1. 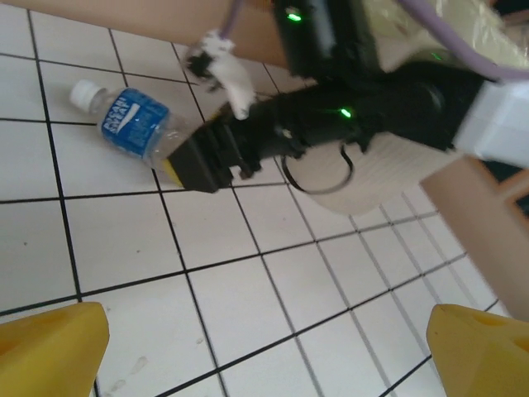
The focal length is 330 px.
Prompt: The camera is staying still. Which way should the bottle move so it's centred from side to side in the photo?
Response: right

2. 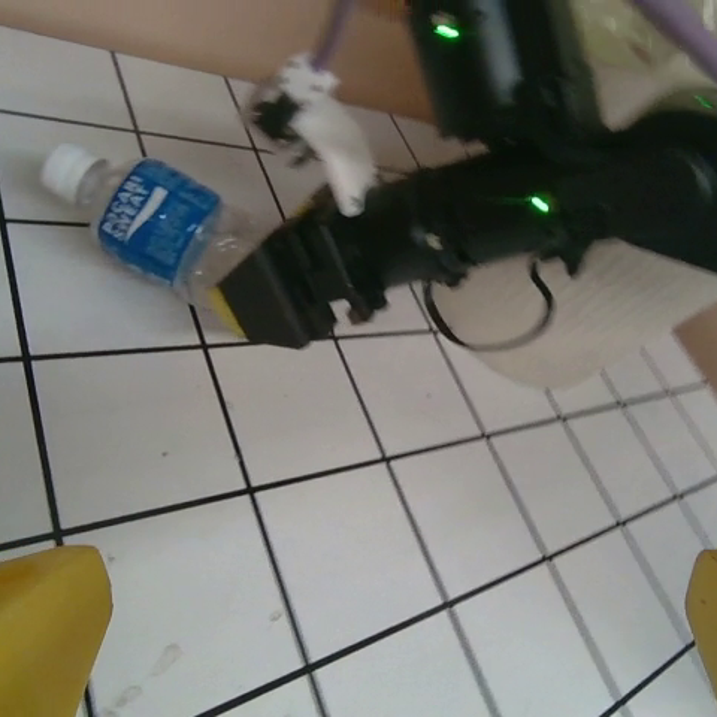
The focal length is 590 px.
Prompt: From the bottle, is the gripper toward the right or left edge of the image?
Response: right

